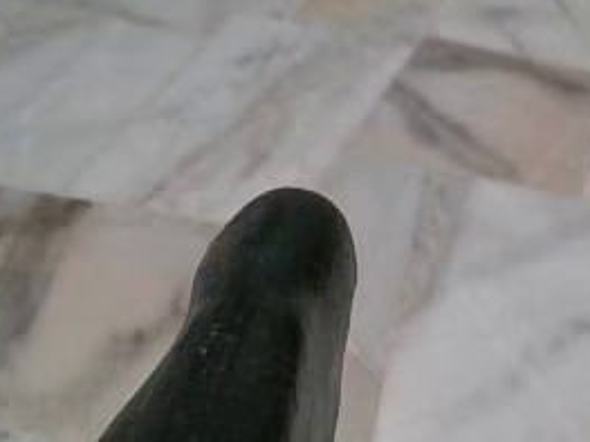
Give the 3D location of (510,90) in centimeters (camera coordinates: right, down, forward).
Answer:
(28.6, -17.3, 118.8)

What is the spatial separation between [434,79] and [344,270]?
116.2 cm

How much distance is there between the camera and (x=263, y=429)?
2.47 inches

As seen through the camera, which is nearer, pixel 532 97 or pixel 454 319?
pixel 454 319

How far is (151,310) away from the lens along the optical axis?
104.8cm

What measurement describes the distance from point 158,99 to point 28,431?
1.674 feet

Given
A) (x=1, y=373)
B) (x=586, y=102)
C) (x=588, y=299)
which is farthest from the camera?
(x=586, y=102)

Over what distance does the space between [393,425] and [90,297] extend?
1.281 feet

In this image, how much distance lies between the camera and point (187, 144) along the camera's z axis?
122.7 centimetres

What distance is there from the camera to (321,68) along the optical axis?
1.290 m

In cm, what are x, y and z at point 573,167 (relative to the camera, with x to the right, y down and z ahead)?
(33.7, -6.5, 107.5)

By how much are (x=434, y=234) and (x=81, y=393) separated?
41.6 centimetres

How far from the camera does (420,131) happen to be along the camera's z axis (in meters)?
1.165

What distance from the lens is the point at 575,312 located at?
935mm

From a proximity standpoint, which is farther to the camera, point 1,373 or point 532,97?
point 532,97

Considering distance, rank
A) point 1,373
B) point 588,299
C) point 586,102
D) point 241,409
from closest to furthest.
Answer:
point 241,409
point 588,299
point 1,373
point 586,102

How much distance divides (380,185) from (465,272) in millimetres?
175

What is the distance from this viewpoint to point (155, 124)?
1267mm

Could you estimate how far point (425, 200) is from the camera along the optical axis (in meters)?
1.084

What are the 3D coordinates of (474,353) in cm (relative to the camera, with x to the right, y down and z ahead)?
(18.6, 13.8, 93.0)

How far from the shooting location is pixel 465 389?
905 mm

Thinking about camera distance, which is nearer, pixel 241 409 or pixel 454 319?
pixel 241 409

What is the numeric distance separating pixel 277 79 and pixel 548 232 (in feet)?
1.520
